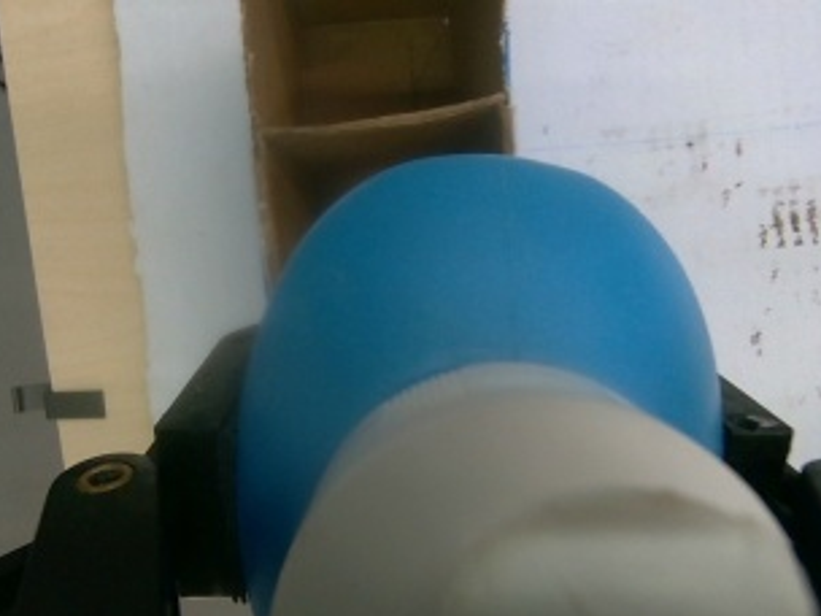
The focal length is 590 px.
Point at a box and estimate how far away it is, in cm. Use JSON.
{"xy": [374, 74], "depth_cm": 37.9}
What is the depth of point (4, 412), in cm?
114.9
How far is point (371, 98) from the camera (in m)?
0.381
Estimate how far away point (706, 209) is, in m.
0.384
